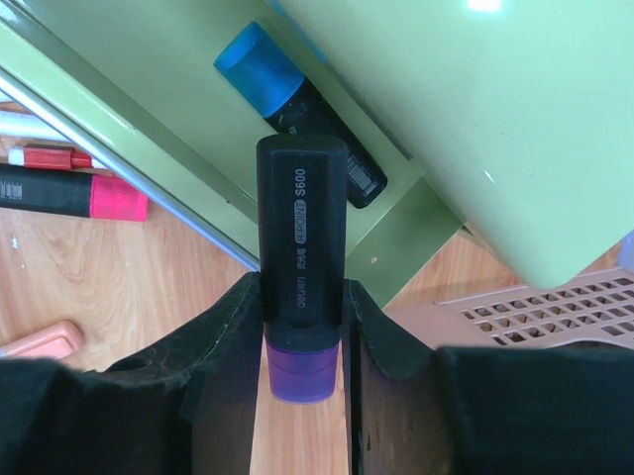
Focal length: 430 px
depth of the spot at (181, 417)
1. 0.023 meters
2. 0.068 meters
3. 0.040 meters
2
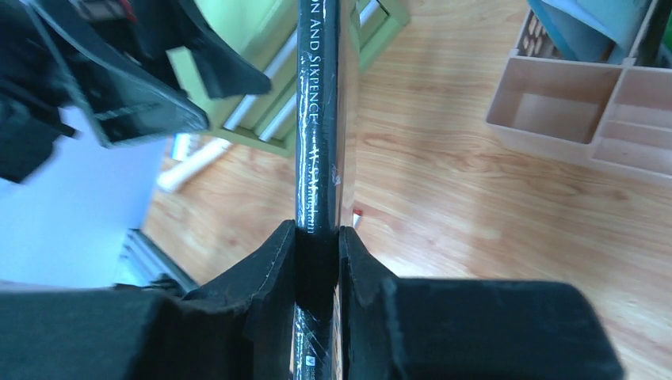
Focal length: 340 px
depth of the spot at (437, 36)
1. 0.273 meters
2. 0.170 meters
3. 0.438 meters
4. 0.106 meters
3
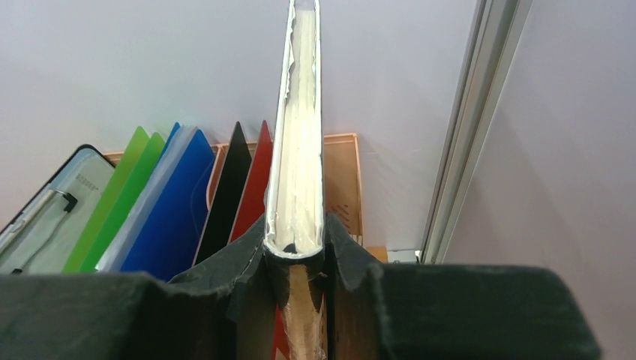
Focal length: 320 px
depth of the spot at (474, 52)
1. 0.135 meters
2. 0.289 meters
2
